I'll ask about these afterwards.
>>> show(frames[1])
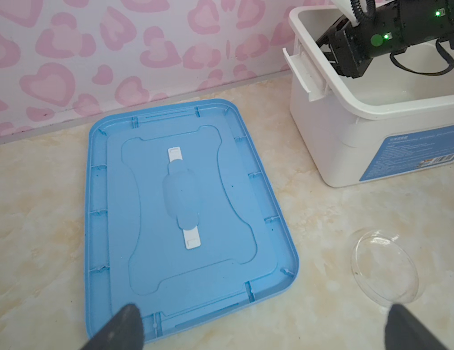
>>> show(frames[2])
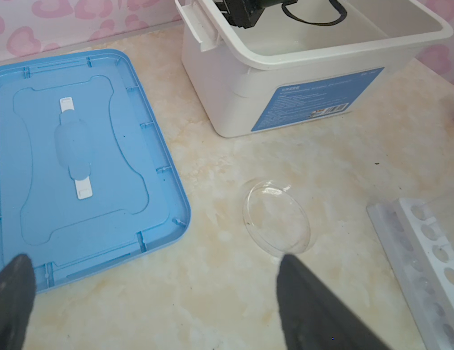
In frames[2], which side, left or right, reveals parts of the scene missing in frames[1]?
right
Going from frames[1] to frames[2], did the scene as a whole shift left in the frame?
yes
